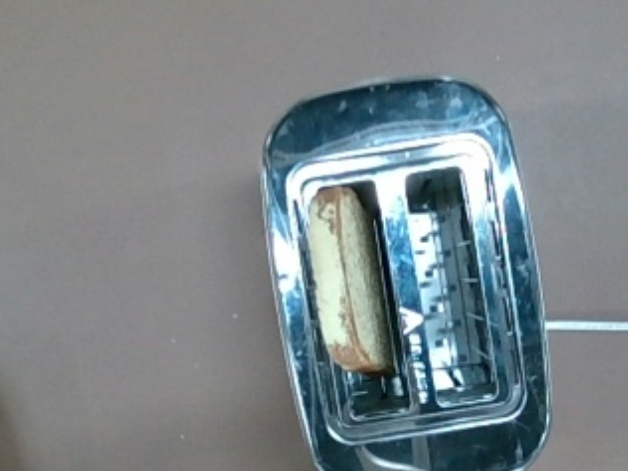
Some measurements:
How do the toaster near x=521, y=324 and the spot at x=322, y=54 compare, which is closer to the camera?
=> Checking the toaster near x=521, y=324 against the spot at x=322, y=54, the one with less depth is the toaster near x=521, y=324.
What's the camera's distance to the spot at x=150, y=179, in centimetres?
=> By my estimate, the spot at x=150, y=179 is 64.5 centimeters from the camera.
